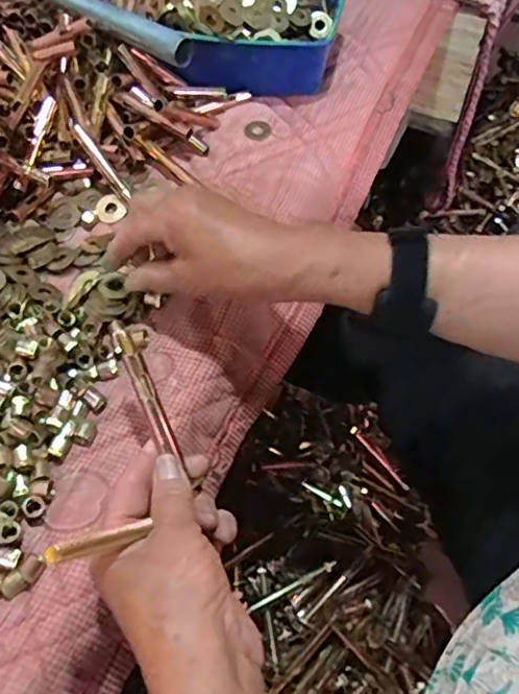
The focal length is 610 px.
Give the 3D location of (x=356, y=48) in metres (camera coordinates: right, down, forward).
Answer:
(0.101, -0.308, 0.622)

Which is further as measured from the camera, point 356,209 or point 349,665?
point 349,665

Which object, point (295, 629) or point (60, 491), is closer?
point (60, 491)

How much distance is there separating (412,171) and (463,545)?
79.3 cm

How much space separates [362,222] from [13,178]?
2.554 ft

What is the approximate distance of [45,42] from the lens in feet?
1.74

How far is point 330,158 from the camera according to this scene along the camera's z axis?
549 millimetres

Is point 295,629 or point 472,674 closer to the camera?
point 472,674

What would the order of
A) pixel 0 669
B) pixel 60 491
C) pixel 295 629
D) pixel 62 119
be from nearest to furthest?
pixel 0 669, pixel 60 491, pixel 62 119, pixel 295 629

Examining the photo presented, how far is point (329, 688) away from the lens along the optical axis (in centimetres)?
60.6

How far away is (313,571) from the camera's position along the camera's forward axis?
2.068 ft

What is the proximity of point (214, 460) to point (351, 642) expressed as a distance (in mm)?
303

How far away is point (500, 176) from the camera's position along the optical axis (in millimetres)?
1071

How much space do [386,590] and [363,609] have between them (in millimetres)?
32

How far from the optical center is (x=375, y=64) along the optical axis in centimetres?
61.7

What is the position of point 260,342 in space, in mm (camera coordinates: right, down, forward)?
(0, -3, 464)

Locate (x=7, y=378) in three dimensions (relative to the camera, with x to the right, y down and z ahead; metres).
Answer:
(-0.164, 0.020, 0.396)

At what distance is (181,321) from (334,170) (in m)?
0.21

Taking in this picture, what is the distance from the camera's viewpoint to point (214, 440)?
438 millimetres

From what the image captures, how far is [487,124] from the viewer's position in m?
1.10

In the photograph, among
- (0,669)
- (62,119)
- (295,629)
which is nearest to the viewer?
(0,669)

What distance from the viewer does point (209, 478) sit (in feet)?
1.44

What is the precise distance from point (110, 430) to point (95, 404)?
0.82 inches
